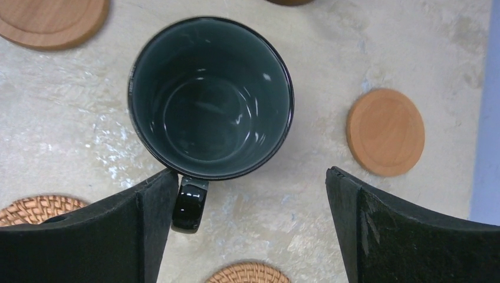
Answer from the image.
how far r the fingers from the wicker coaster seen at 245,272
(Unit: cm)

11.4

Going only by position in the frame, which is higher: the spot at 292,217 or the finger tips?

the finger tips

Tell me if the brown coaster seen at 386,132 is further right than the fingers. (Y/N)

Y

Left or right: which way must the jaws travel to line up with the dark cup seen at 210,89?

left

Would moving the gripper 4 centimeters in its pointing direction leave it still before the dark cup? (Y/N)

Y

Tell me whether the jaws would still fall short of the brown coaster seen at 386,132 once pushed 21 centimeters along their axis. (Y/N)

N

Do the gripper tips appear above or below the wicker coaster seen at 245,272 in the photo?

above

